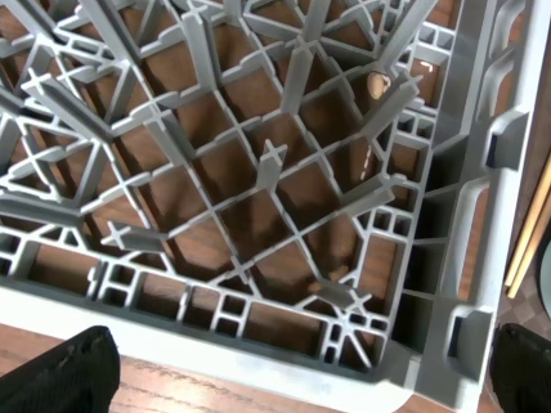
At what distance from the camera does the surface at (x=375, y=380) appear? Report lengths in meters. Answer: 0.238 m
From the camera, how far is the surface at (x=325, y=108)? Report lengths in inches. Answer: 11.1 in
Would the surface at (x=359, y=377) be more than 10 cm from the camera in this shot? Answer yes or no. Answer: yes
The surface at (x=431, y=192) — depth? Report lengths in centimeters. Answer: 26.1 cm
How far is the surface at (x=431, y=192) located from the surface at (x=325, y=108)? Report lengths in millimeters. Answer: 90 mm
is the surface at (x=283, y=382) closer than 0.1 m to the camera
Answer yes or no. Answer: no
